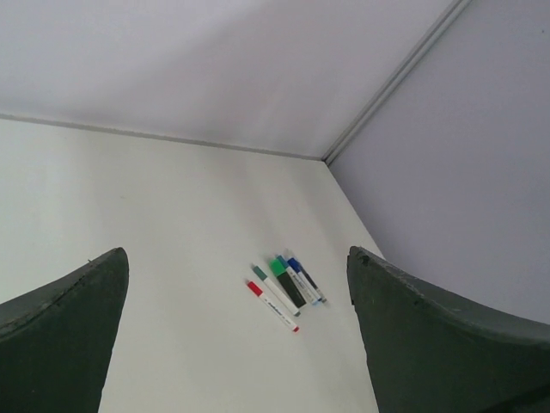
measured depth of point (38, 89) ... 62 cm
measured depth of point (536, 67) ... 81 cm
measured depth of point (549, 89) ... 79 cm
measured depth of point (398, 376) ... 10 cm
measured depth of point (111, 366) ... 47 cm
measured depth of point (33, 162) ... 60 cm
